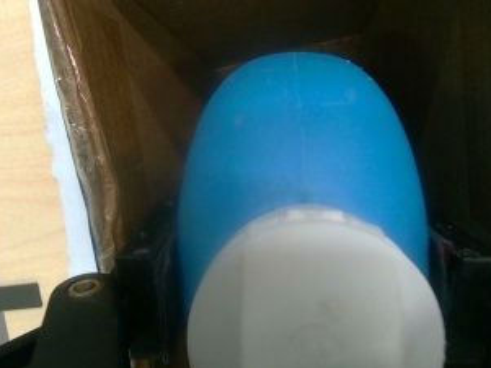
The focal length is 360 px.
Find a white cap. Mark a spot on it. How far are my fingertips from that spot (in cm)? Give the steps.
Where the fingertips would meet: pixel (285, 219), depth ≈ 11.4 cm
White cap: pixel (315, 318), depth ≈ 5.4 cm
Forward = object depth - fingertip depth = 5.4 - 11.4 = -6.0 cm
Right of the fingertips ≈ 0.0 cm
Down from the fingertips ≈ 1.1 cm
Straight-line distance = sqrt(forward^2 + right^2 + down^2) = sqrt((-6.0)^2 + 0.0^2 + 1.1^2) = 6.1 cm
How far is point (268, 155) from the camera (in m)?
0.073
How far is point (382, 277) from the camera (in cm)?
5.6
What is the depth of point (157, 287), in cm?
7.0
